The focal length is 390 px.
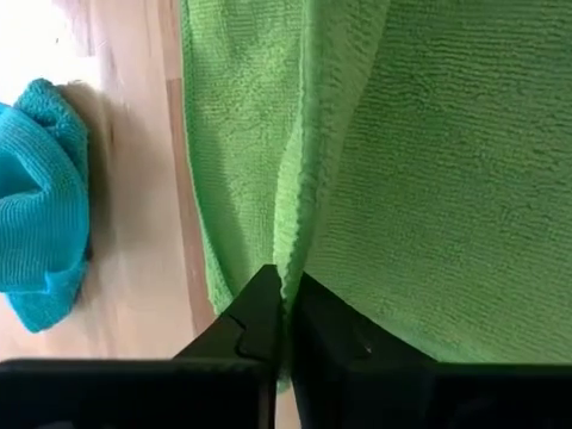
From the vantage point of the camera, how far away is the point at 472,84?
13.8 cm

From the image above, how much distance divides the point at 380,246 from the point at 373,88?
2.37 inches

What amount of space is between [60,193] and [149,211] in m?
0.048

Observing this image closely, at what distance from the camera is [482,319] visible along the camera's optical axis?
151mm

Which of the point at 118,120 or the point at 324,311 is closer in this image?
the point at 324,311

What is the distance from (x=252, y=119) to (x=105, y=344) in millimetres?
187

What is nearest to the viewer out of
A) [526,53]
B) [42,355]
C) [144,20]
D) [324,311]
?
[324,311]

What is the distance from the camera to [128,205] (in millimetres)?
218

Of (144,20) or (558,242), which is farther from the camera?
(144,20)

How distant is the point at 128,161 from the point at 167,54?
0.063m

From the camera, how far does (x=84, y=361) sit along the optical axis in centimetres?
3.4

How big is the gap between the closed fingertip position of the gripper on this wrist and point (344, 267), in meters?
0.057

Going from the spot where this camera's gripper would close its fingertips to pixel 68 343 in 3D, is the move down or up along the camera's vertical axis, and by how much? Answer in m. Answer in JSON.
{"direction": "down", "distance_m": 0.073}

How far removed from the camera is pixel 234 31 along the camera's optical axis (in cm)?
16.2

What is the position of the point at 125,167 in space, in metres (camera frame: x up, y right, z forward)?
(0.027, -0.092, 0.214)

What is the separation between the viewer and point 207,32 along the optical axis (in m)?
0.166

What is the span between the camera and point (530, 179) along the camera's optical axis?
139mm

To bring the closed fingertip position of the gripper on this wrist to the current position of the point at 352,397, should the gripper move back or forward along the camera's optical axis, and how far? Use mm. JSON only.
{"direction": "back", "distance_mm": 54}

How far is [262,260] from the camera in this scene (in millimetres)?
182

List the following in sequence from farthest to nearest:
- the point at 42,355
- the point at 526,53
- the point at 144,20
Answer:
the point at 42,355, the point at 144,20, the point at 526,53

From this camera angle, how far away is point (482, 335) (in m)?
0.153

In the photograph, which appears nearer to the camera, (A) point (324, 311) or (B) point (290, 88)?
(A) point (324, 311)

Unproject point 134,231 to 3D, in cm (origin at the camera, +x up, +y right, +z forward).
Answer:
(-1.0, -9.0, 22.1)

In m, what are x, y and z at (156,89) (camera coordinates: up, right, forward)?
(0.066, -0.069, 0.199)

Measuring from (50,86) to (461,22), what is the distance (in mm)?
205

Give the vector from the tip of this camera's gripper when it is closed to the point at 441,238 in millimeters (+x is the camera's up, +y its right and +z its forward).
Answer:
(11, 58, 41)

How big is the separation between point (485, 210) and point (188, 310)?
0.157 m
